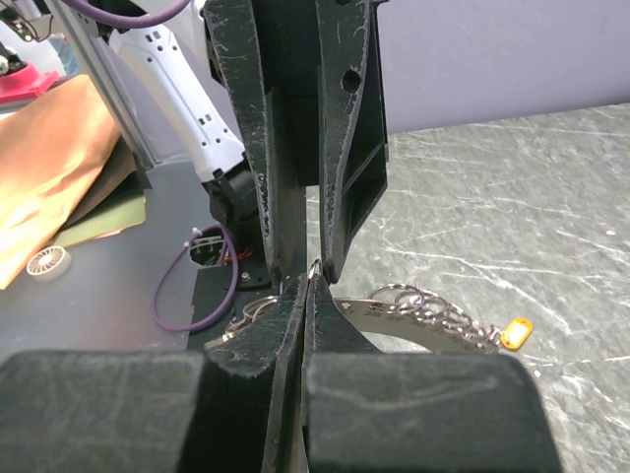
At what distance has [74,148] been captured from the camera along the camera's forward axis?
2.568 ft

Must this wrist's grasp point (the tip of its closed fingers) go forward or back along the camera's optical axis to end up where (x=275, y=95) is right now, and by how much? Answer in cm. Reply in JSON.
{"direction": "forward", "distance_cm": 2.9}

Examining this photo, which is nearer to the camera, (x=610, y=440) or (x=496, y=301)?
(x=610, y=440)

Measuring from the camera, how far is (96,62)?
668 mm

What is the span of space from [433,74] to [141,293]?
25.38 inches

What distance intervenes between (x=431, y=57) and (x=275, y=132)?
0.655 meters

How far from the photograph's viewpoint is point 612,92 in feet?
2.565

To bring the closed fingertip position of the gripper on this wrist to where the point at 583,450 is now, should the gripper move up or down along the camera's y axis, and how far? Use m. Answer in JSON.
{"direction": "down", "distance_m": 0.187}

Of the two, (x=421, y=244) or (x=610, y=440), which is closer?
(x=610, y=440)

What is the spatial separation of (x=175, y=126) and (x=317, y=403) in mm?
505

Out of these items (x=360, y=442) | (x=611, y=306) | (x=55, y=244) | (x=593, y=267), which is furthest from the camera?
(x=55, y=244)

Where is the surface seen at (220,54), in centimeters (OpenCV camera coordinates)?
(-4.4, -7.7, 16.5)

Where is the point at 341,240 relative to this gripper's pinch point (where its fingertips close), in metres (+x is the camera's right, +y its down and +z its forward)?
(0.013, -0.016, 0.013)

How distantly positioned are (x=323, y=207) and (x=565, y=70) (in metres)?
0.816

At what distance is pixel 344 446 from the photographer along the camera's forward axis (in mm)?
29

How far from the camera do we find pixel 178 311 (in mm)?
540

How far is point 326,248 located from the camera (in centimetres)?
15.2

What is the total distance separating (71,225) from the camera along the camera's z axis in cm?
71.0

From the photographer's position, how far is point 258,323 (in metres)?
0.095

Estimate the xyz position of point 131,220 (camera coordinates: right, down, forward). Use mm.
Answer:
(-345, -26, 696)

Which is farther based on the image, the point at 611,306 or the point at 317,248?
the point at 317,248

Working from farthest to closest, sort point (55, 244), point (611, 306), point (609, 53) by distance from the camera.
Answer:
point (609, 53) > point (55, 244) > point (611, 306)

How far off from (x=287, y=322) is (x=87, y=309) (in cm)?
58.6

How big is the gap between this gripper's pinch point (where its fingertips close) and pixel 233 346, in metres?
0.070

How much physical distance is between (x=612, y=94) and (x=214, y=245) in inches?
33.23

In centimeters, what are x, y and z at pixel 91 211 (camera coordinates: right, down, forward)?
(-44.0, -4.4, 73.1)

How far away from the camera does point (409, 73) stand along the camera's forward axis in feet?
2.407
